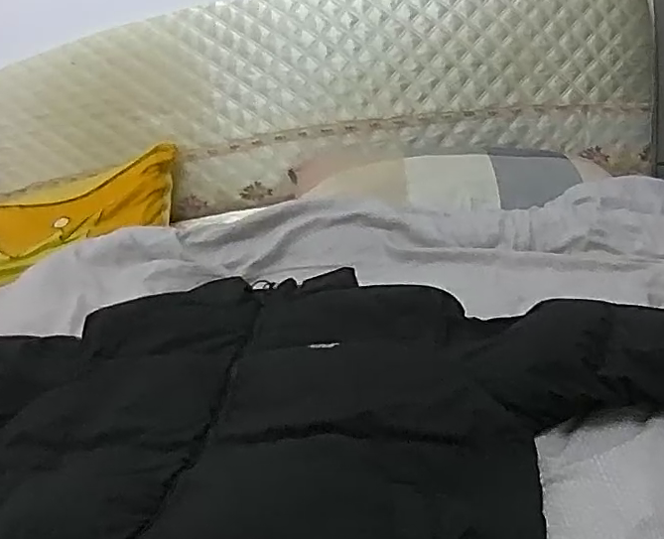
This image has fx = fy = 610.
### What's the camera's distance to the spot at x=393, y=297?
71.3 centimeters

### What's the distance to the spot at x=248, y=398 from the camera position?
58.5 centimeters

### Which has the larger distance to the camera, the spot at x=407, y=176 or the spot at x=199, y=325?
the spot at x=407, y=176

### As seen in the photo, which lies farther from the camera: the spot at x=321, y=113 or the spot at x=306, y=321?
the spot at x=321, y=113

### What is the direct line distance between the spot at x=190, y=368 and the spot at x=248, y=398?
9.7 centimeters

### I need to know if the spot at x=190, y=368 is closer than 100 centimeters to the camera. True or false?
true

